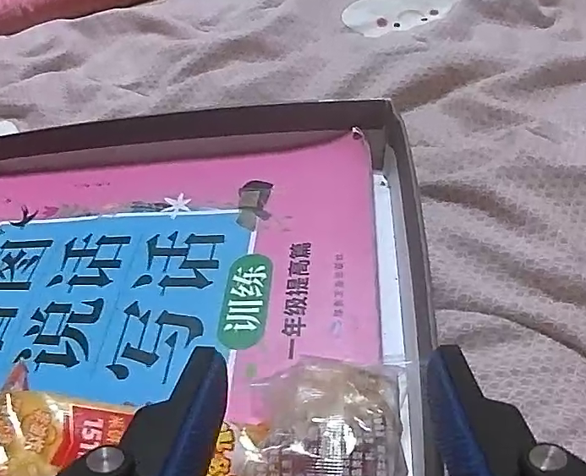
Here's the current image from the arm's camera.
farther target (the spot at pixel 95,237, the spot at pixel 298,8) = the spot at pixel 298,8
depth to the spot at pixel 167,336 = 21 cm
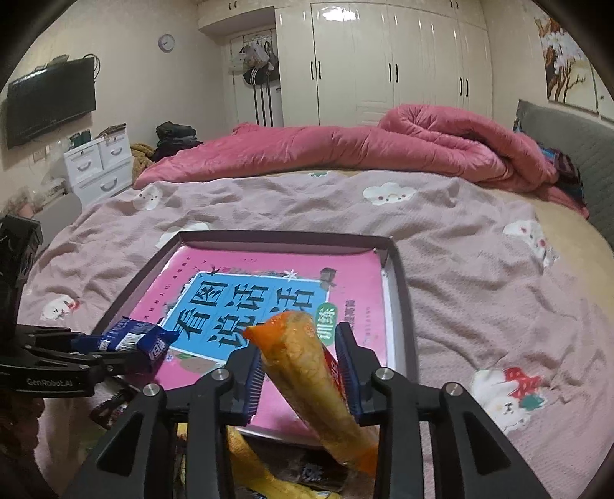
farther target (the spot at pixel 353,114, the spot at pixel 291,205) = the spot at pixel 353,114
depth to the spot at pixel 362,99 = 192 cm
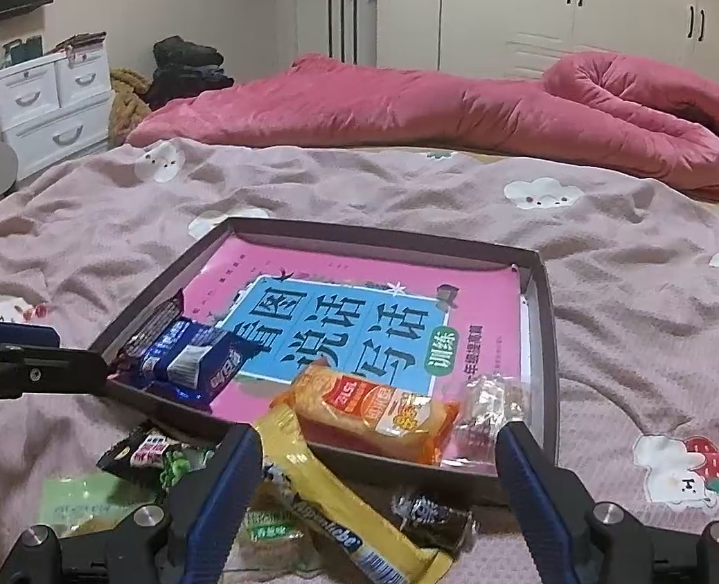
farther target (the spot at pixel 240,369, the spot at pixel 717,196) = the spot at pixel 717,196
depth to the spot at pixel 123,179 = 58 cm
